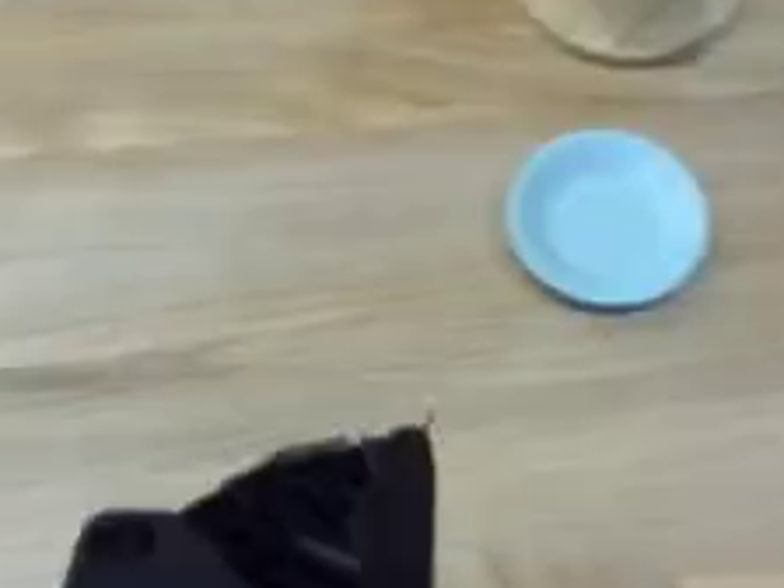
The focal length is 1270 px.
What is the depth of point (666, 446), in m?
0.47
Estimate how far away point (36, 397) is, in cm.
46.7
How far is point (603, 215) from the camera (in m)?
0.51
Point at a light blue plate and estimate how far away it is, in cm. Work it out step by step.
Position in the image: (603, 215)
Edge pixels: (502, 220), (708, 220)
Span in the image = 708 - 502 = 206 px
Physical span ≈ 8.2 cm
Distance from the camera = focal length × physical span / span in the image = 1270 × 8.2 / 206 = 50.6 cm
